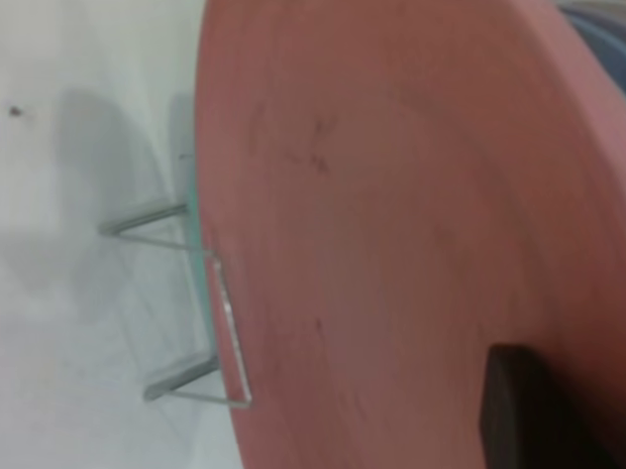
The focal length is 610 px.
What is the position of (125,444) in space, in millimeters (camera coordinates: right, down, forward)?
(-94, 105, 309)

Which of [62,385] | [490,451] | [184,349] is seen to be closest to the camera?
[490,451]

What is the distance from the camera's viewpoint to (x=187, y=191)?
1.098ft

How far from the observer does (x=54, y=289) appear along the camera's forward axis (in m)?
0.293

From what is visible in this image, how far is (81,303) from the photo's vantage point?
30.0 cm

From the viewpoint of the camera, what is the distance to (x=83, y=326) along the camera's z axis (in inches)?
11.82

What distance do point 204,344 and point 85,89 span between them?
0.480 feet

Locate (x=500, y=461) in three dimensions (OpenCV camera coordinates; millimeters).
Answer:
(33, 41, 110)

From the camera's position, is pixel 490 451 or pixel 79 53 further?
pixel 79 53

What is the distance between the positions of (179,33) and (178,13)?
0.011 metres

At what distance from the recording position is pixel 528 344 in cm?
13.3

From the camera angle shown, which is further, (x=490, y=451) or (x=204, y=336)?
(x=204, y=336)

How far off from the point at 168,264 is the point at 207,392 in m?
0.074

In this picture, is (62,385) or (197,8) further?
(197,8)

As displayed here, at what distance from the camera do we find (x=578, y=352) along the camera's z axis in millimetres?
114

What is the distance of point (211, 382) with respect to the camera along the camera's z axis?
338 millimetres

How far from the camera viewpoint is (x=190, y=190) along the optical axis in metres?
0.336

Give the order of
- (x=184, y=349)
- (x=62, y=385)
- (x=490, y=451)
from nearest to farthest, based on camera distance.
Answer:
(x=490, y=451)
(x=62, y=385)
(x=184, y=349)

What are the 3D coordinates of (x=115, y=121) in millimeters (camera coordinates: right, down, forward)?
(-101, -58, 316)

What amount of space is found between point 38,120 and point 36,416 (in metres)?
0.139

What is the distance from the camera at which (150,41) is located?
13.01 inches

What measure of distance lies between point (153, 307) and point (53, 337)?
0.051 m

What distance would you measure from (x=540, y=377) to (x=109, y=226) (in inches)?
9.81
